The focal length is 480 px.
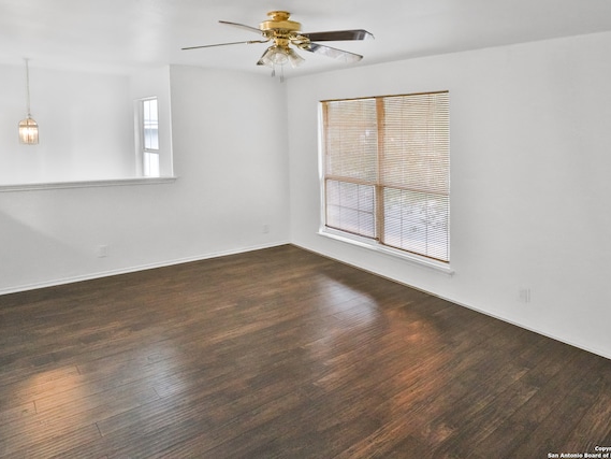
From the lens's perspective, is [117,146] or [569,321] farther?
[117,146]

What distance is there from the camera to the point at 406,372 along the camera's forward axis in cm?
311

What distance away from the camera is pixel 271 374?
122 inches

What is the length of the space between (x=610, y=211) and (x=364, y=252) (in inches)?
103

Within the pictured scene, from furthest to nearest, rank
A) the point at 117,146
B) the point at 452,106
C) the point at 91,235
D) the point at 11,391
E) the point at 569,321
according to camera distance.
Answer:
the point at 117,146
the point at 91,235
the point at 452,106
the point at 569,321
the point at 11,391

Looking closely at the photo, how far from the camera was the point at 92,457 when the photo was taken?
2.28 metres

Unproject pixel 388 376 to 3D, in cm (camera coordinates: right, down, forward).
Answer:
(53, 94, 306)

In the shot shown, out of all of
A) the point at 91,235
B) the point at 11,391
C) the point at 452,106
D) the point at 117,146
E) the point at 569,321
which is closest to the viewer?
the point at 11,391

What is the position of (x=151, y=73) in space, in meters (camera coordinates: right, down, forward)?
(-1.88, -1.90, 5.78)

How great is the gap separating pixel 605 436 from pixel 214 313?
291 cm

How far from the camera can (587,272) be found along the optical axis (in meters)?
3.42

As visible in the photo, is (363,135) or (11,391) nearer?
(11,391)

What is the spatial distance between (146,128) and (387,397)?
17.0 ft

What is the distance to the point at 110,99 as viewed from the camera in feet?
21.4

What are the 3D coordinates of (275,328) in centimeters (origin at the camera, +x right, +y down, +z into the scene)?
(-24, 79, 382)

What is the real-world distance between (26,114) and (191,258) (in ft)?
9.05

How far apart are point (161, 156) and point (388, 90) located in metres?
2.83

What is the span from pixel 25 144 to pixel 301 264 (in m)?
3.82

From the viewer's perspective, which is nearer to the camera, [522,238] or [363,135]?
[522,238]

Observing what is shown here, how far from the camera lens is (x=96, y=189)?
16.9 ft

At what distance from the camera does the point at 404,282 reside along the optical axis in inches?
194

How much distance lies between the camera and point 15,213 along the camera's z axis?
4.71m

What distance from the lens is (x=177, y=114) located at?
18.0 ft
